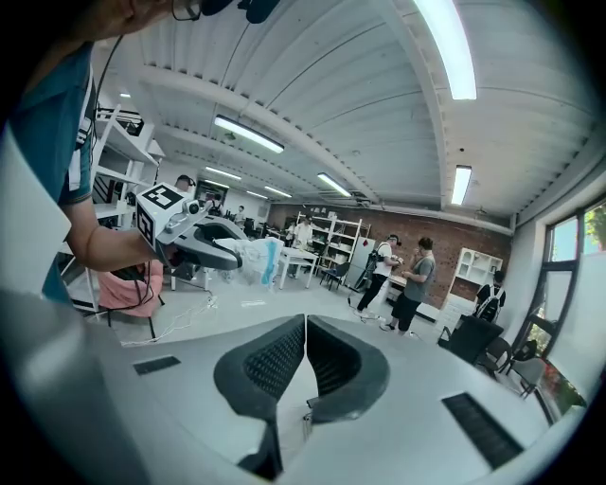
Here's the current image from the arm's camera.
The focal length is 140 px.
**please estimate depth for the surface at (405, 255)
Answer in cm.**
The camera is 414cm from the surface at (405, 255).

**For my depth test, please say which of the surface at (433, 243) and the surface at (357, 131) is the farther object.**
Probably the surface at (433, 243).

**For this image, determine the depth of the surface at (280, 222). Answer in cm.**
That's 702cm.

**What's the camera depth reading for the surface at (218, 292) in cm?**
Roughly 254cm from the viewpoint.

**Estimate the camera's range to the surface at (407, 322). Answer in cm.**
The surface at (407, 322) sits about 209cm away.

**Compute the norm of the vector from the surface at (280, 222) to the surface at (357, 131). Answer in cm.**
They're about 543cm apart.

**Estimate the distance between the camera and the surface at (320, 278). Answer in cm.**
The camera is 511cm from the surface at (320, 278).

